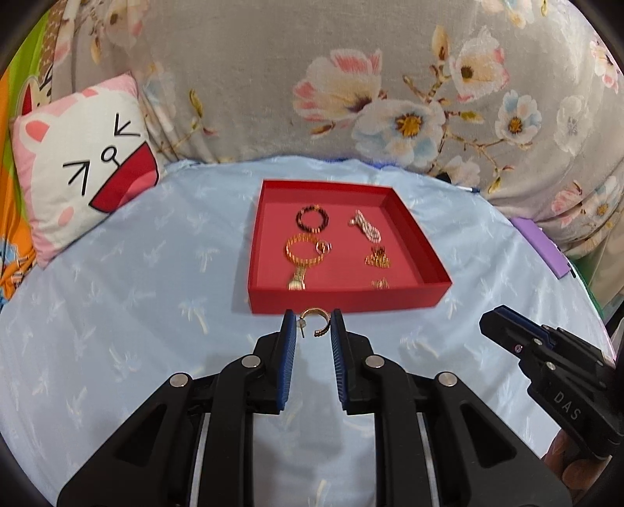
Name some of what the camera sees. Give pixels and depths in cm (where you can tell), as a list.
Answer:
- cat-face pillow [78, 164]
- gold chain bracelet [302, 254]
- gold hoop earring [315, 321]
- dark bead bracelet [312, 219]
- grey floral blanket [351, 78]: 38.2 cm
- red tray [343, 302]

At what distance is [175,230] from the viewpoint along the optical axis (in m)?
0.350

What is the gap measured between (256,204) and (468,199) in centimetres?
48.5

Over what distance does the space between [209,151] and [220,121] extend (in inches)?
3.42

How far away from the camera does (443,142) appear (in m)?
0.481

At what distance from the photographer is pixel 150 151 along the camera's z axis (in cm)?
40.8

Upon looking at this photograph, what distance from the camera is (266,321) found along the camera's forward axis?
256mm

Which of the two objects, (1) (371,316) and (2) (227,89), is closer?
(1) (371,316)

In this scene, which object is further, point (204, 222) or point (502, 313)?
point (204, 222)

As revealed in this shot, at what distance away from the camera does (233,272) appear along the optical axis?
30.4 cm

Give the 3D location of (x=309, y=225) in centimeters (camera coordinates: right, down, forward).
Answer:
(-0.5, -4.5, 39.3)

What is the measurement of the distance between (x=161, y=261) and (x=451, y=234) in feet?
1.652

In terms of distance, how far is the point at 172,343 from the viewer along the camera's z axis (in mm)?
214

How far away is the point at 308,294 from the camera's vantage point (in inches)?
9.42

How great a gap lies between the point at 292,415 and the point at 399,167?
564mm

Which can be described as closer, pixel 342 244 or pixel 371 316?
pixel 371 316

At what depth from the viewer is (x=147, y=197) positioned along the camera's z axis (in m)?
0.392

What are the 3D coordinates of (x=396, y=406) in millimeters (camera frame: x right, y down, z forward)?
(23, 43, 54)
